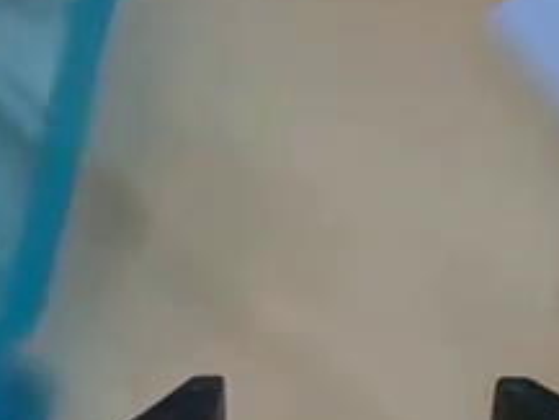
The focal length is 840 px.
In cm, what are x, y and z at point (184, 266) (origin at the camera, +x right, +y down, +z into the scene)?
(-2.7, 1.6, 23.8)

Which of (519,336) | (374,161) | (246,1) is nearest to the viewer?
(519,336)

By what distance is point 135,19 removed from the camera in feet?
0.859

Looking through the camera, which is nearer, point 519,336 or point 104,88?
point 519,336

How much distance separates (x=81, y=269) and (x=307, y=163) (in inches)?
3.06

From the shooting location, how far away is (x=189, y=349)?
0.232 m

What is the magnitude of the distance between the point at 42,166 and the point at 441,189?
0.110m

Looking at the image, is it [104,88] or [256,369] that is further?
[104,88]

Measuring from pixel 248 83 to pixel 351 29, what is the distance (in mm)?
33

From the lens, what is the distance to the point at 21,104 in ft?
0.897

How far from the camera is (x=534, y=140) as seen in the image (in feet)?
0.674

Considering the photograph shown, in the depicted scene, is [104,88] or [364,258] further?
[104,88]

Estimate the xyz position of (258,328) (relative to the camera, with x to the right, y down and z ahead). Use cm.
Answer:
(-0.6, 3.2, 22.5)

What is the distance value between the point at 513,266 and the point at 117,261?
0.376ft

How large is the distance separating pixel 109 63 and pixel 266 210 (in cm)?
7.4

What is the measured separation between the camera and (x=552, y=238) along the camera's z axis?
0.199 meters

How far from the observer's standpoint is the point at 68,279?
253 millimetres

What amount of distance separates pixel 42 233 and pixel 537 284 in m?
0.133

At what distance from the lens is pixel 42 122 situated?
0.880ft

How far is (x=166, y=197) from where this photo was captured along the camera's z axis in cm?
24.5

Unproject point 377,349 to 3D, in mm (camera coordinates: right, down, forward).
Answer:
(25, 36, 211)

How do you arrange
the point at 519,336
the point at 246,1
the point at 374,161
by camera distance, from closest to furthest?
1. the point at 519,336
2. the point at 374,161
3. the point at 246,1

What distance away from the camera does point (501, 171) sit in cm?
20.7
